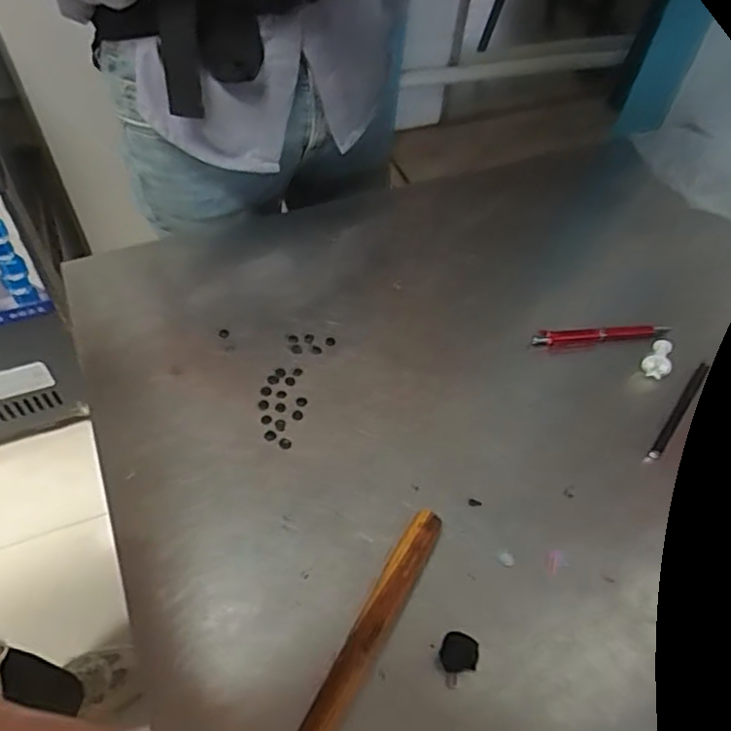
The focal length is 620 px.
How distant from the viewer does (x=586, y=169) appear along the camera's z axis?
59.6 centimetres

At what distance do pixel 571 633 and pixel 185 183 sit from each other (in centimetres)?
51.0

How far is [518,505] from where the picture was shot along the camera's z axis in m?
0.47

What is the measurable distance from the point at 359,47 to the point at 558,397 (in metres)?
0.35

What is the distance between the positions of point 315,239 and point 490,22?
171.1 cm

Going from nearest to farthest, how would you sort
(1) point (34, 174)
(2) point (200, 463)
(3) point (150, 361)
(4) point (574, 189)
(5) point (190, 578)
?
(5) point (190, 578), (2) point (200, 463), (3) point (150, 361), (4) point (574, 189), (1) point (34, 174)

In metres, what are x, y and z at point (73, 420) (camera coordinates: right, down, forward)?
(-0.601, 0.113, 1.276)

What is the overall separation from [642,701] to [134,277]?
0.54 m

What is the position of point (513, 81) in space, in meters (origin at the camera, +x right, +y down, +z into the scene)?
(0.383, -0.736, 1.605)

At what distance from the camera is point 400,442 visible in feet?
1.61

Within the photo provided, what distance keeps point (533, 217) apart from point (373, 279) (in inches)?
6.78

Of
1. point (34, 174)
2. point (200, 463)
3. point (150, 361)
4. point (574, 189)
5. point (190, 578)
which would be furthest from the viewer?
point (34, 174)

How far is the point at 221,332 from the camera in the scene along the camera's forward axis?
21.68 inches

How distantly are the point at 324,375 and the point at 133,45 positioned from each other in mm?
315

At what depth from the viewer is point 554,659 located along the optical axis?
409mm

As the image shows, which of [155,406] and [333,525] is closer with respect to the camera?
[333,525]

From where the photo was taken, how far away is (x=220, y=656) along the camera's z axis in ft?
1.33

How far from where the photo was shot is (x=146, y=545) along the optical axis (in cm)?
44.9

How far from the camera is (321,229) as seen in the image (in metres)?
0.64

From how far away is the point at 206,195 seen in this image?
621mm

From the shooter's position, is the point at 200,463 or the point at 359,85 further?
the point at 359,85

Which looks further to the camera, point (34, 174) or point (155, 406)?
point (34, 174)

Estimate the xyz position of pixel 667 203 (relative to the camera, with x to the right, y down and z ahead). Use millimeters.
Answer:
(310, -166, 637)
